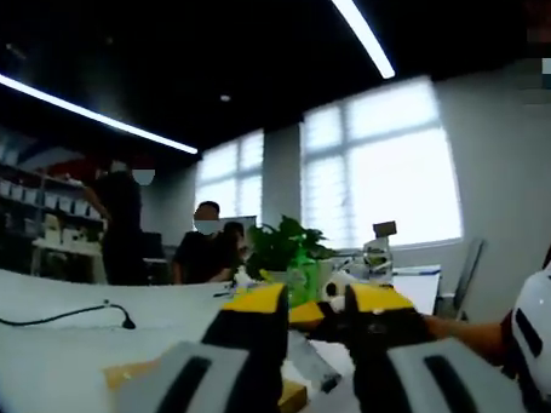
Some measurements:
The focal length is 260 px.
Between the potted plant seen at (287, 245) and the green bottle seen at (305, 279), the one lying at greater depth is the potted plant.
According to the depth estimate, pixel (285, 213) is 10.4 ft from the camera.
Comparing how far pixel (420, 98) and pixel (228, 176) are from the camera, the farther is pixel (228, 176).
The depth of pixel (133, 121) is 12.7 ft.
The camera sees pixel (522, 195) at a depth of 4.6 ft.
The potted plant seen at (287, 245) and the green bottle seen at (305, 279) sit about 0.6 ft from each other.
